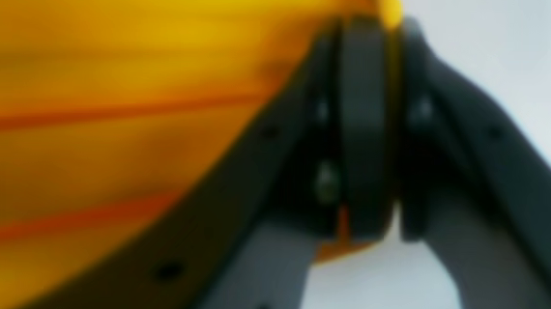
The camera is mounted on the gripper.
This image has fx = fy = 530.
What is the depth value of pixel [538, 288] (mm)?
Roughly 57 mm.
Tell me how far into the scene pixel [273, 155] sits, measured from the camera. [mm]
Roughly 82 mm.
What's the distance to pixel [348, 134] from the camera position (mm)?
Roughly 91 mm.
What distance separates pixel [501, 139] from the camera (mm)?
Roughly 77 mm.
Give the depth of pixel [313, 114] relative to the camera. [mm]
Roughly 91 mm.
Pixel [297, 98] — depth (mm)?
Roughly 93 mm.
